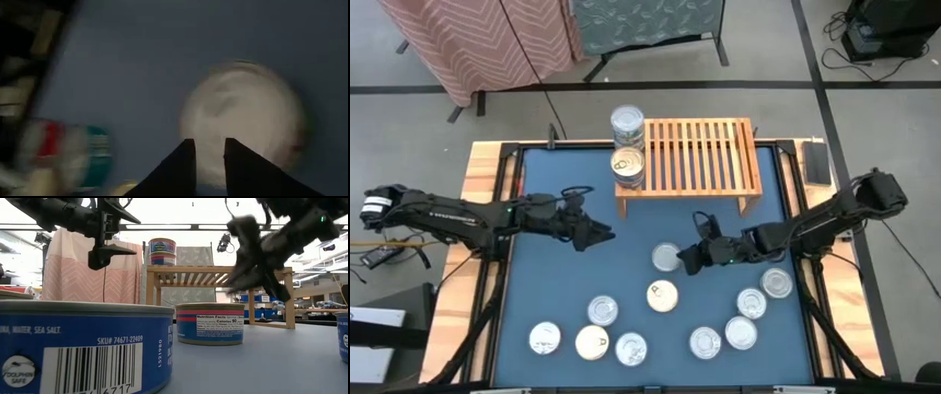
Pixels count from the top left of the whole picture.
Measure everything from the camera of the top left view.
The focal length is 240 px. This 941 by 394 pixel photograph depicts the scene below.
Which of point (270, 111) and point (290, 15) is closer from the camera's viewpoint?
point (270, 111)

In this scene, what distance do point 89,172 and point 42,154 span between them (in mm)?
167

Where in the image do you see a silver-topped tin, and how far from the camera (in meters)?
[214, 170], 0.171 meters

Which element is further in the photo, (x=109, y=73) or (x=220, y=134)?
(x=109, y=73)

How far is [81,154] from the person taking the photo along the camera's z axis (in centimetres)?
30.2

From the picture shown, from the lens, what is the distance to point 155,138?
26.4 centimetres

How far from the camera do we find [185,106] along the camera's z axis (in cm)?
24.3

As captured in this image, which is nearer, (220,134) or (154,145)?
(220,134)

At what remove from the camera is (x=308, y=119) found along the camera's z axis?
160 mm

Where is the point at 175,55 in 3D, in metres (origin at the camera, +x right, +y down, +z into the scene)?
(0.002, -0.046, 0.272)

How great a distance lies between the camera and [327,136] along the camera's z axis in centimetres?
14.9

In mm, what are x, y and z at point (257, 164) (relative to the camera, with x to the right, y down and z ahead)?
(26, 20, 73)

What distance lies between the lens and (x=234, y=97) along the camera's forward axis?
0.172 meters

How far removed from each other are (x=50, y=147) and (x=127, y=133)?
18.4 cm

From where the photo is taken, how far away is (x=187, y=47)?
0.860 feet

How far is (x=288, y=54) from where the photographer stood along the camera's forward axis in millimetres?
181

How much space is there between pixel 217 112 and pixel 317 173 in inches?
2.99

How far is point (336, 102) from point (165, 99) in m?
0.162
